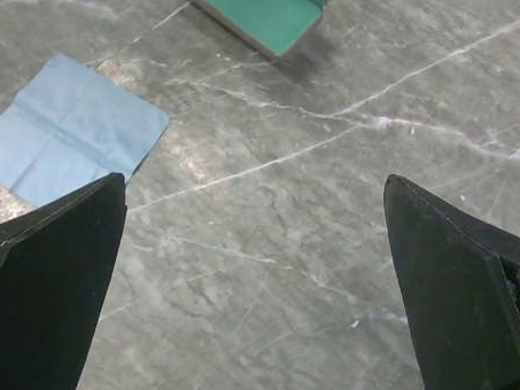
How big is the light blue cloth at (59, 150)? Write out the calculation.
True span ≈ 13.3 cm
Opposite edges: (28, 200), (106, 78)
Span in pixels = √((106 − 28)² + (200 − 78)²) = 145 px
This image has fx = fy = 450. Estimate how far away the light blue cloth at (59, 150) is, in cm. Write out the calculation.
Depth = focal length × true span / span in pixels = 450 × 13.3 / 145 = 41.3 cm
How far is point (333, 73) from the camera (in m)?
0.458
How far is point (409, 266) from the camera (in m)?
0.122
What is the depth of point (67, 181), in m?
0.405
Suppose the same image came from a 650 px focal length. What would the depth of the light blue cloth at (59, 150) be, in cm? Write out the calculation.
Depth = focal length × true span / span in pixels = 650 × 13.3 / 145 = 59.6 cm
